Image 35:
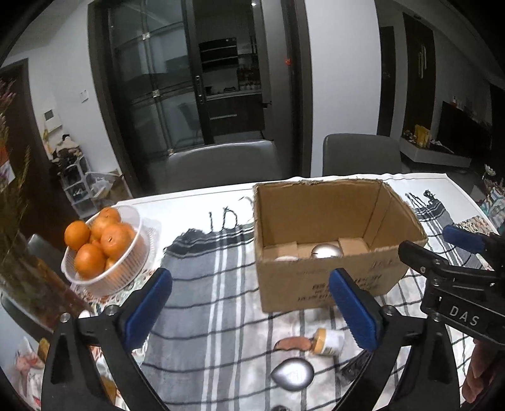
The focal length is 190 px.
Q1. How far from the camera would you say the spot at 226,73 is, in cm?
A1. 267.8 cm

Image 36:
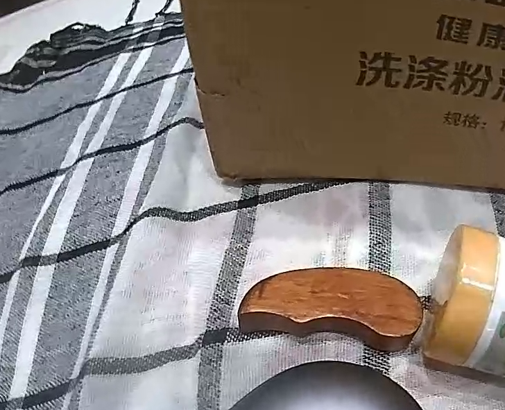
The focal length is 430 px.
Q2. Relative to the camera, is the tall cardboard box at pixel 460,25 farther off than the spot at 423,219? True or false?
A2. False

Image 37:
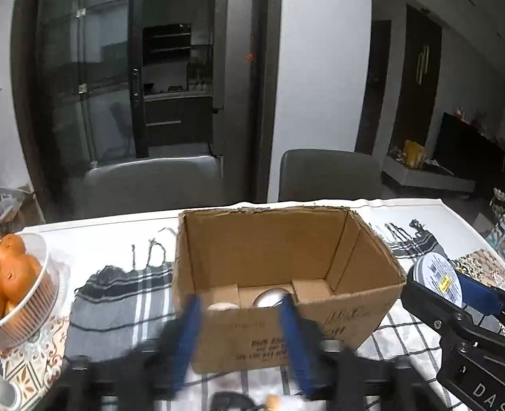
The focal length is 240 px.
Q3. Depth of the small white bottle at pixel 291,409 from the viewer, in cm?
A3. 18.5 cm

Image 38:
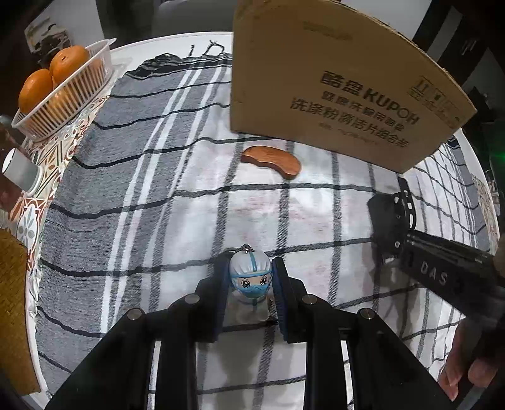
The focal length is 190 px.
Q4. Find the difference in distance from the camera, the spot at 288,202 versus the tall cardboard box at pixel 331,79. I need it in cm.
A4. 5.9 cm

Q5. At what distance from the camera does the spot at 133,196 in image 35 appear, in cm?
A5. 152.6 cm

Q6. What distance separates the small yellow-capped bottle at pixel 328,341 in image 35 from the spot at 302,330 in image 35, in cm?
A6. 5.7 cm

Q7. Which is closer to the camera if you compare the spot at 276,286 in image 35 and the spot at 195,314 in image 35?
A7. The spot at 276,286 in image 35

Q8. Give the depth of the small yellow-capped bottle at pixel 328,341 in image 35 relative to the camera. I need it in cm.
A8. 20.4 cm

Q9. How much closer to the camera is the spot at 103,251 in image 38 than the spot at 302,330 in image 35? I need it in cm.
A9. 11.9 cm

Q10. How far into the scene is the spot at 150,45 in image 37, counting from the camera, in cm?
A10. 250.3 cm

